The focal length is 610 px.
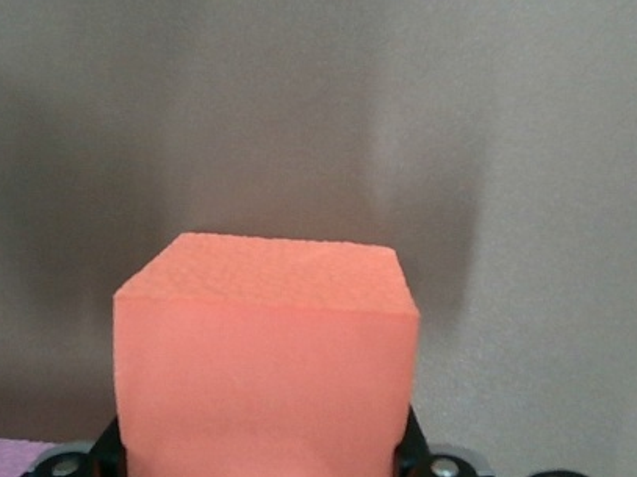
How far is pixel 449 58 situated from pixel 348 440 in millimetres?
103

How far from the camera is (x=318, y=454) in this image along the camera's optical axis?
0.123m

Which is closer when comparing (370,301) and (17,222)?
(370,301)

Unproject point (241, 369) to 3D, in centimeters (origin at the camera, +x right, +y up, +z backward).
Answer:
(-1.5, -2.5, -11.7)

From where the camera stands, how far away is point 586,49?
0.163 meters

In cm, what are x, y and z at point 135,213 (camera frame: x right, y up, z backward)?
(-5.3, 0.7, -17.5)

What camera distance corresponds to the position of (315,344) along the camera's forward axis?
0.116 meters

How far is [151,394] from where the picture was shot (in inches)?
4.66

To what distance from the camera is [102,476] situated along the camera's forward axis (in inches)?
4.81

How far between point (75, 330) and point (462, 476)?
0.121 metres

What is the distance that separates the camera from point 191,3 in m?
0.163

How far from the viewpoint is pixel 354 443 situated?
0.402ft

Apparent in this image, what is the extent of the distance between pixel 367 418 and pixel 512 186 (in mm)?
83

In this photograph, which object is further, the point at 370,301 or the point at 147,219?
the point at 147,219

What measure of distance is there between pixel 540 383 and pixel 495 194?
58mm

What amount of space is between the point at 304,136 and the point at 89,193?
0.064m

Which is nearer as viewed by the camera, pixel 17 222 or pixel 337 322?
pixel 337 322

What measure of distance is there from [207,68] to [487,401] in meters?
0.126

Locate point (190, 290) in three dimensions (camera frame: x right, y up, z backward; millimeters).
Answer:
(-25, -10, -119)

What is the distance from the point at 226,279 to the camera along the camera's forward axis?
12.8 centimetres

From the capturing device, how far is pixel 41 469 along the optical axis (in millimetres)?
116
